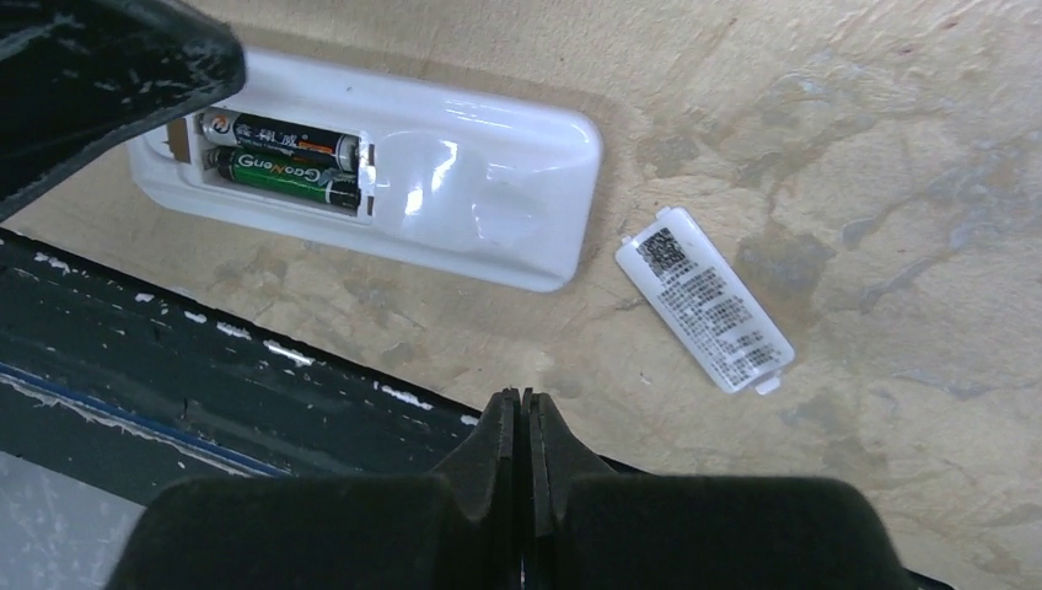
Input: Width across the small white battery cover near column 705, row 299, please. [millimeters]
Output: The physical width of the small white battery cover near column 705, row 299 comes out to 23 mm.
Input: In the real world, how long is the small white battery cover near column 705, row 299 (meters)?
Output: The estimated length of the small white battery cover near column 705, row 299 is 0.060 m.
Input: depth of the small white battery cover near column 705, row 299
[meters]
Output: The small white battery cover near column 705, row 299 lies at roughly 0.152 m from the camera.
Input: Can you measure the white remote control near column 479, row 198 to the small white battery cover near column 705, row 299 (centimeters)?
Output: The distance separating the white remote control near column 479, row 198 and the small white battery cover near column 705, row 299 is roughly 7.0 cm.
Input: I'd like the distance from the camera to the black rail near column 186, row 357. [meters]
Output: The depth of the black rail near column 186, row 357 is 0.200 m.
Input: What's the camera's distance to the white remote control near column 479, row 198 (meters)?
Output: The z-distance from the camera to the white remote control near column 479, row 198 is 0.133 m.
